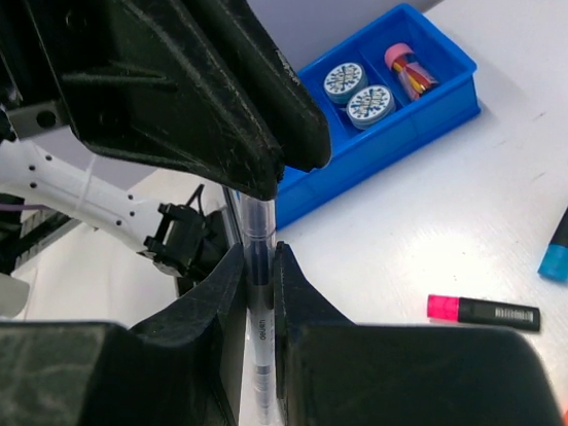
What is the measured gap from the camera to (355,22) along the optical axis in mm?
715

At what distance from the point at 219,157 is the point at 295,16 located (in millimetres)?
662

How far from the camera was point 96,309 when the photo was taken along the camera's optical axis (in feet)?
2.417

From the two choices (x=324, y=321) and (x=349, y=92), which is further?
(x=349, y=92)

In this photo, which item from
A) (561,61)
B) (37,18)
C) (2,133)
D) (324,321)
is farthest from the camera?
(561,61)

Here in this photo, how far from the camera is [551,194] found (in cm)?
44.9

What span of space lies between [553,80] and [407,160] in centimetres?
20.2

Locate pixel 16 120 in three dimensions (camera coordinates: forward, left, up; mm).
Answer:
(129, 87, 30)

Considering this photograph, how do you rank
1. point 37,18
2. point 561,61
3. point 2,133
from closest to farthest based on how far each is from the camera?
point 37,18
point 2,133
point 561,61

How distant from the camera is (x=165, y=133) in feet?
0.388

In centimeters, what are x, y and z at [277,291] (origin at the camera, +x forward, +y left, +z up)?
(9.8, 0.2, -1.9)

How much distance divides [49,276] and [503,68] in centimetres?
93.2

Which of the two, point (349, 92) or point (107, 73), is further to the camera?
point (349, 92)

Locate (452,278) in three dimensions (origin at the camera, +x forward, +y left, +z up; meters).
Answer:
(0.460, -0.190, -0.074)

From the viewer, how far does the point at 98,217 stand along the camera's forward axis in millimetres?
475

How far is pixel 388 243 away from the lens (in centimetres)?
51.9

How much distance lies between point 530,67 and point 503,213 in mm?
221

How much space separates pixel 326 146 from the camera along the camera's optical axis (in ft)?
0.315

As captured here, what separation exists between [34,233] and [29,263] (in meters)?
0.096

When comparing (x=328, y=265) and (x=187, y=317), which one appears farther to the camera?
(x=328, y=265)

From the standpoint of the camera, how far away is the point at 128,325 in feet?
2.225

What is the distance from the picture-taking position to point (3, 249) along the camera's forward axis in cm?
230.9
